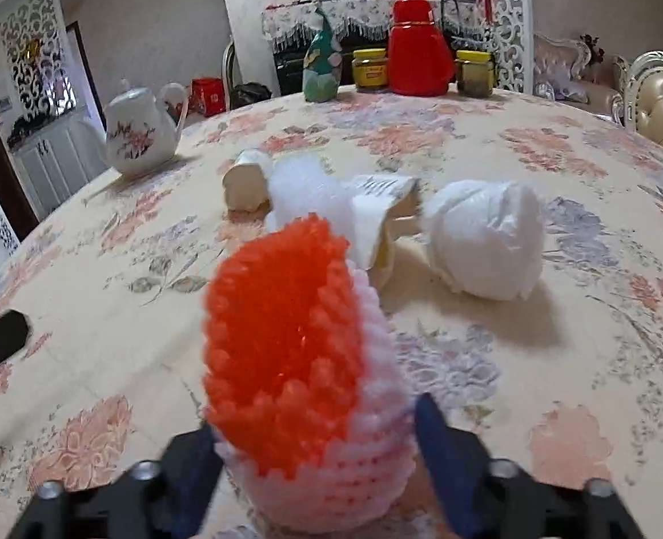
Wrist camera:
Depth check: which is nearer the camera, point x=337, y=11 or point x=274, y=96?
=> point x=337, y=11
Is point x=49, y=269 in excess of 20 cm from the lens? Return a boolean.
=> true
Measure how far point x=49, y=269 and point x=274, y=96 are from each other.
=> around 237.2 cm
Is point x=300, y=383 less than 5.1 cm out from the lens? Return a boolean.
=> false
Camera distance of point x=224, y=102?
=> around 251.6 cm
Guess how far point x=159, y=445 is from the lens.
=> around 14.5 cm
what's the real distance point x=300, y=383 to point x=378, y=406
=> around 2.5 cm
